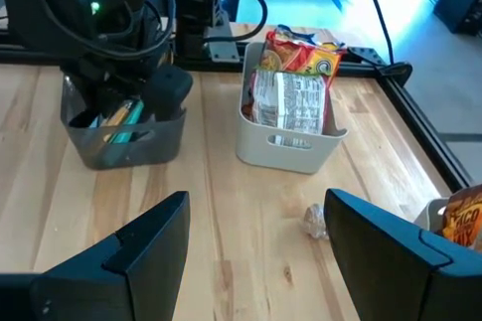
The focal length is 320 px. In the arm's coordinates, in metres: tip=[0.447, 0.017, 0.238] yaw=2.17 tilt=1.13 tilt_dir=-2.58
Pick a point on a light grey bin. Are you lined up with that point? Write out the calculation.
Light grey bin: pixel (290, 146)
Where the gripper would land, going straight down: below the picture
Error right in the picture ≈ 0.078 m
Error up in the picture ≈ 0.225 m
Picture right, in the arm's axes = (cos(yaw), sin(yaw)) = (cos(2.17), sin(2.17)) = (-0.564, 0.826)
Picture up, in the arm's axes = (-sin(yaw), cos(yaw)) = (-0.826, -0.564)
Move = error right · picture right + error up · picture up = 0.078 · (-0.564, 0.826) + 0.225 · (-0.826, -0.564) = (-0.230, -0.062) m
Goal = tip + move = (0.447, 0.017) + (-0.230, -0.062) = (0.217, -0.045) m
Distance to move = √((-0.230)² + (-0.062)²) = 0.238 m
Lined up (within 0.02 m)? 0.238 ≥ 0.02, so no
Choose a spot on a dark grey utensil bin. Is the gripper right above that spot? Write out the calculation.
Dark grey utensil bin: pixel (121, 134)
Where the gripper would land, going straight down: below the picture
Error right in the picture ≈ -0.123 m
Error up in the picture ≈ 0.208 m
Picture right, in the arm's axes = (cos(yaw), sin(yaw)) = (cos(2.17), sin(2.17)) = (-0.564, 0.826)
Picture up, in the arm's axes = (-sin(yaw), cos(yaw)) = (-0.826, -0.564)
Move = error right · picture right + error up · picture up = -0.123 · (-0.564, 0.826) + 0.208 · (-0.826, -0.564) = (-0.102, -0.219) m
Goal = tip + move = (0.447, 0.017) + (-0.102, -0.219) = (0.345, -0.202) m
Distance to move = √((-0.102)² + (-0.219)²) = 0.242 m
Lined up (within 0.02 m)? 0.242 ≥ 0.02, so no
